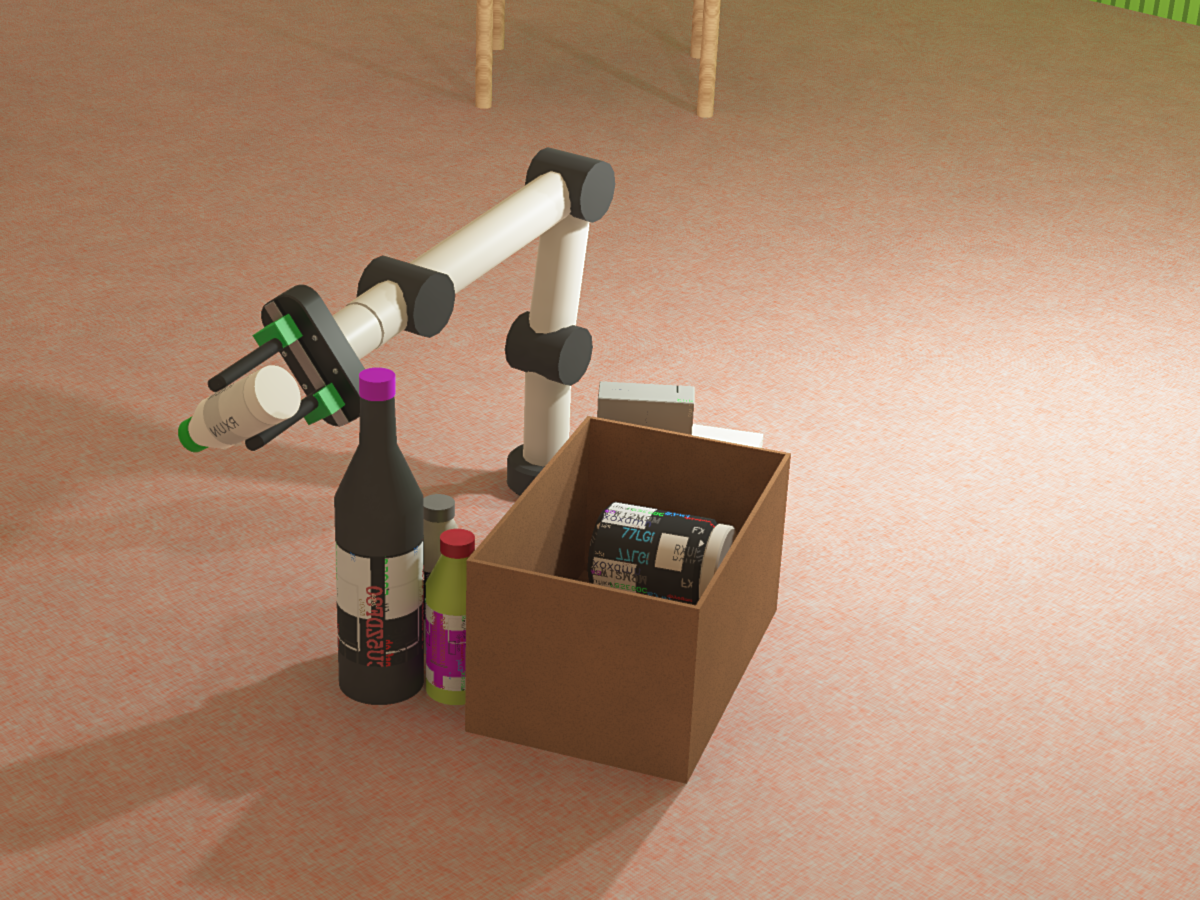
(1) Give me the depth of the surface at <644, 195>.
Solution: about 9.7 feet
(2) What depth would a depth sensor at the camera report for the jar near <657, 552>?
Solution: about 5.8 feet
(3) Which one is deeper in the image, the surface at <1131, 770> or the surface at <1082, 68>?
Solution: the surface at <1082, 68>
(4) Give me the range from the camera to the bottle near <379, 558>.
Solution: about 5.4 feet
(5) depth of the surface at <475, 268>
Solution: about 6.1 feet
